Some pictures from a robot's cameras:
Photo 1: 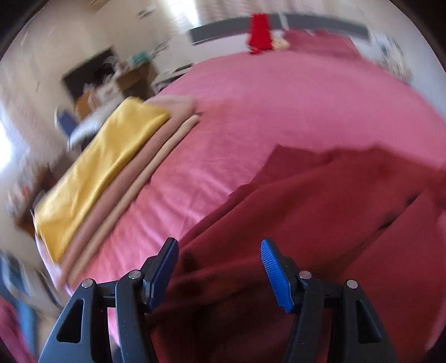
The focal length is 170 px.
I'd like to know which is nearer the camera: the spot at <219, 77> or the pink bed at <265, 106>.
pink bed at <265, 106>

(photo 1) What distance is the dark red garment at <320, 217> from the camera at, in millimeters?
143

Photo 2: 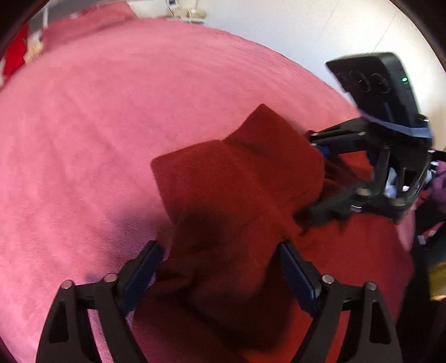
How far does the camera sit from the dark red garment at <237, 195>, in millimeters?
131

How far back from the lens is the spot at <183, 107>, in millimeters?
213

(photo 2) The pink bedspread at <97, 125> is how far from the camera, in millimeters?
167

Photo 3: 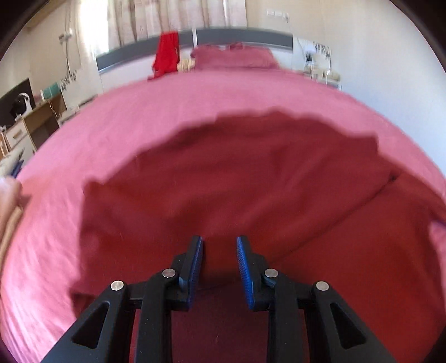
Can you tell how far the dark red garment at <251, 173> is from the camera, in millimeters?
166

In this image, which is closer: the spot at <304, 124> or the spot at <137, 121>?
spot at <304, 124>

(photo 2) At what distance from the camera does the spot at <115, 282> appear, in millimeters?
66

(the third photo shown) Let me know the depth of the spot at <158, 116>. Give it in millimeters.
311

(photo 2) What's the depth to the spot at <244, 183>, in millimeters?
136

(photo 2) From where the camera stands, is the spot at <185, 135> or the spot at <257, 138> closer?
spot at <257, 138>

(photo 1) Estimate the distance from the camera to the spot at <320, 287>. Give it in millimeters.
61

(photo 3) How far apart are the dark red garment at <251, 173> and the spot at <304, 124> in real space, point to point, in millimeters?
163

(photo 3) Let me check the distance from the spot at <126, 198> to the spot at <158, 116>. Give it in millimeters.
232

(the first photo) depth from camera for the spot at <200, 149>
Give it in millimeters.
300

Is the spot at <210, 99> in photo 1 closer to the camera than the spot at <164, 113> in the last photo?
No.

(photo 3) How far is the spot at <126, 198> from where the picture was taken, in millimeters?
151

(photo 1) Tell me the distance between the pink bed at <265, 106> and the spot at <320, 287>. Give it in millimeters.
371

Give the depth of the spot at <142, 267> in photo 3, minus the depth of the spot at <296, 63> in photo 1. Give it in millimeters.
-444

